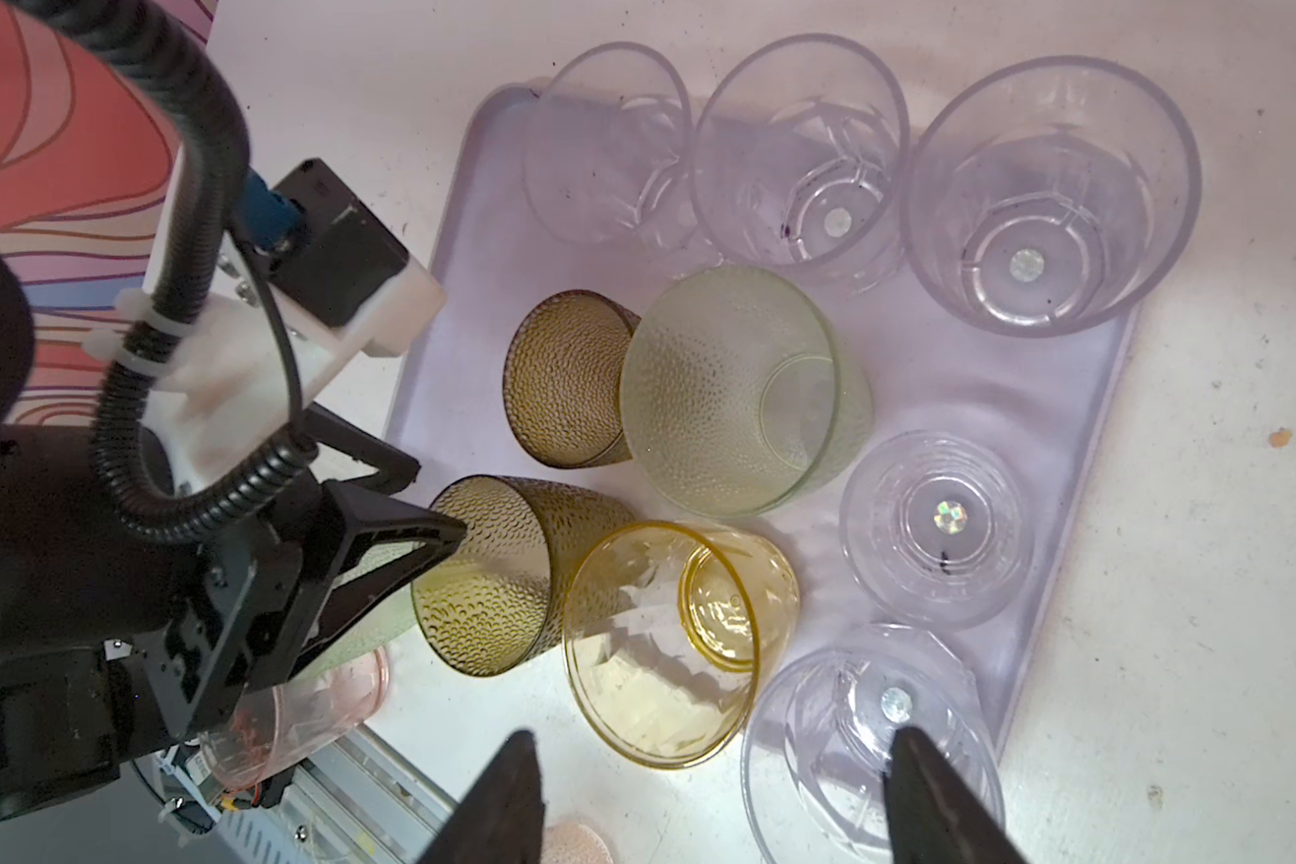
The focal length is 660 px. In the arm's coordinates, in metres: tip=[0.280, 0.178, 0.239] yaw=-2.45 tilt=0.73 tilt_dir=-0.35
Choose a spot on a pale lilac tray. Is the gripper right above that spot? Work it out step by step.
Pale lilac tray: pixel (1003, 403)
Where the gripper would land: (901, 580)
Gap right in the picture ≈ 0.045 m
Gap up in the picture ≈ 0.070 m
Picture right, in the arm's axes = (cos(yaw), sin(yaw)) = (cos(-2.45), sin(-2.45)) = (-0.770, -0.638)
Picture up, in the arm's axes = (-sin(yaw), cos(yaw)) = (0.638, -0.770)
Move = gap right × picture right + gap up × picture up = 0.045 × (-0.770, -0.638) + 0.070 × (0.638, -0.770) = (0.010, -0.083) m
New position = tip + move = (0.280, 0.178) + (0.010, -0.083) = (0.290, 0.095) m
Distance to move = √(0.010² + (-0.083)²) = 0.084 m
Lined up (within 0.02 m)? 0.084 ≥ 0.02, so no
